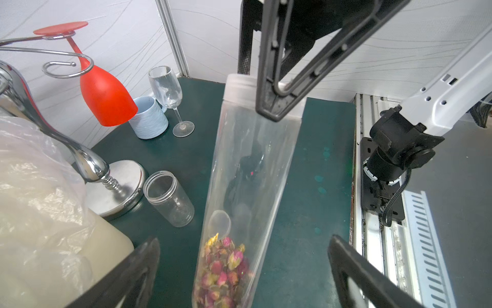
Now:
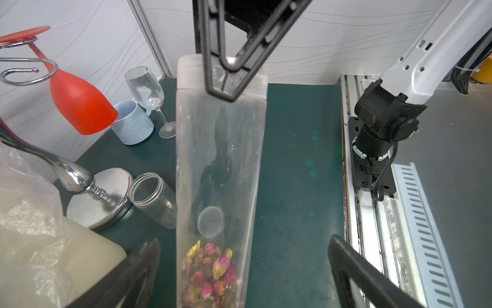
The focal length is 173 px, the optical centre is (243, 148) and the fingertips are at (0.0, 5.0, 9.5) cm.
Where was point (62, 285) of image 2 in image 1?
[85, 272]
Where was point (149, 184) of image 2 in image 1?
[162, 182]
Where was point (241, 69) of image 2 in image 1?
[289, 95]
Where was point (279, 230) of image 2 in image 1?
[283, 242]
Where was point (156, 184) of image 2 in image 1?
[170, 182]
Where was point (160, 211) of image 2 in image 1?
[168, 208]
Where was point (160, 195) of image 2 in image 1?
[173, 194]
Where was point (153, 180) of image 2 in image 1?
[167, 178]
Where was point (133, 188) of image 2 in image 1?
[148, 183]
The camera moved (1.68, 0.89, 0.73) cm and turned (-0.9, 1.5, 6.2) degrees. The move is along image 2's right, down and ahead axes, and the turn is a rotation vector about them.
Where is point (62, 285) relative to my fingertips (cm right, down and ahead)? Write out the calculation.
Match in image 1: (85, 272)
Lens distortion: small
Corrected for the turn = (85, 272) rotated by (0.9, -1.5, -6.2) degrees = (93, 287)
Shift in x = 93 - 62 = 31 px
Pixels from centre = 93 - 243 = -150 px
Depth = (focal length * move right - pixels from centre * move ahead) / shift = (173 * 1.68 - (-150) * 0.73) / 31 = (290.64 - (-109.5)) / 31 = 400.14 / 31 = 12.9 cm
Right of the camera ~ -13.6 cm
Down from the camera ~ 9.6 cm
From the fingertips = (right, down, depth) - fingertips = (-13.6, 9.6, 12.9) - (0.0, 5.0, 9.5) = (-13.6, 4.6, 3.4) cm
Between the fingers? no
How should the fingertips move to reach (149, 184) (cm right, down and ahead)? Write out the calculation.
Match in image 1: (162, 182)
Lens distortion: small
Corrected for the turn = (162, 182) rotated by (0.9, -1.5, -6.2) degrees = (161, 188)
Shift in x = 161 - 149 = 12 px
Pixels from centre = 161 - 243 = -82 px
Depth = (focal length * move right - pixels from centre * move ahead) / shift = (173 * 1.68 - (-82) * 0.73) / 12 = (290.64 - (-59.86)) / 12 = 350.5 / 12 = 29.2 cm
Right of the camera ~ -15.8 cm
Down from the camera ~ 5.7 cm
From the fingertips = (right, down, depth) - fingertips = (-15.8, 5.7, 29.2) - (0.0, 5.0, 9.5) = (-15.8, 0.7, 19.7) cm
Between the fingers? no
